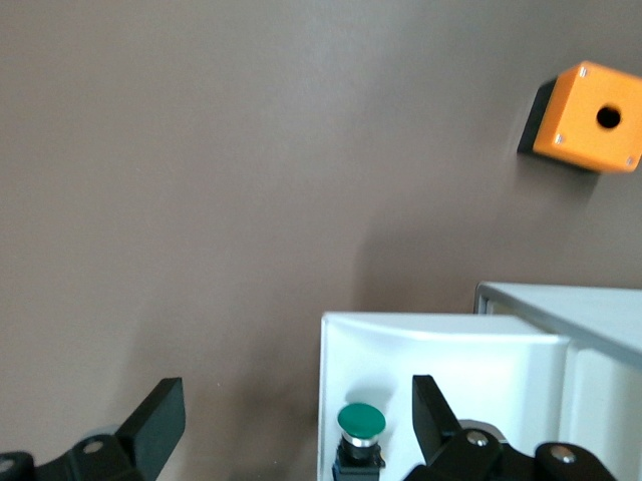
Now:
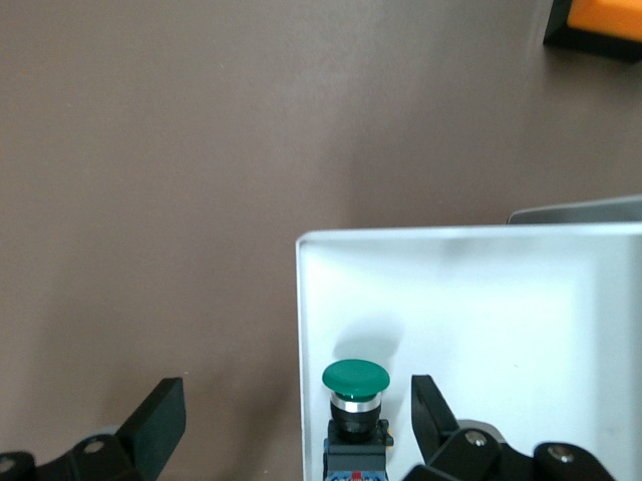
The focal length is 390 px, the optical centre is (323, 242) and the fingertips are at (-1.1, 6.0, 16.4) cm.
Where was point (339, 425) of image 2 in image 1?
[347, 452]
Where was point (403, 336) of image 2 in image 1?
[397, 388]
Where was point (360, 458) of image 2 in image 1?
[361, 476]
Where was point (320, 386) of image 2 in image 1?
[333, 421]
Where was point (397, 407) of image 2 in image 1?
[389, 436]
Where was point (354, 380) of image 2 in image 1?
[360, 424]
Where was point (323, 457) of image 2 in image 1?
[333, 470]
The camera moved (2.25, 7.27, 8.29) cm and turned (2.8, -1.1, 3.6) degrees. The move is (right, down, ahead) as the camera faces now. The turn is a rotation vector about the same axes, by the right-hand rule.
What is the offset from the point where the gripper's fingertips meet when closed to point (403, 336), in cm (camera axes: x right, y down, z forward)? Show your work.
In image 1: (397, 388)
Lens distortion: small
Without the rotation = (397, 388) rotated by (-2.8, 1.1, -3.6) degrees = (416, 405)
Parallax in y = 405 − 336 = 69 px
Pixels from centre = 405 − 242 = 163 px
Depth = (focal length × move down − pixels from centre × move ahead) ÷ parallax = (390 × 7.27 − 163 × 8.29) ÷ 69 = (2835.3 − 1351.27) ÷ 69 = 1484.03 ÷ 69 = 21.5 cm
Right of the camera = (x − centre x) × depth ÷ focal length = (403 − 323) × 21.5 ÷ 390 = 4.4 cm
Down from the camera = (y − centre y) × depth ÷ focal length = (336 − 242) × 21.5 ÷ 390 = 5.2 cm
From the fingertips = (right, down, depth) − fingertips = (4.4, 5.2, 21.5) − (-1.1, 6.0, 16.4) = (5.5, -0.8, 5.1) cm
Would the fingertips close on that exact spot? no
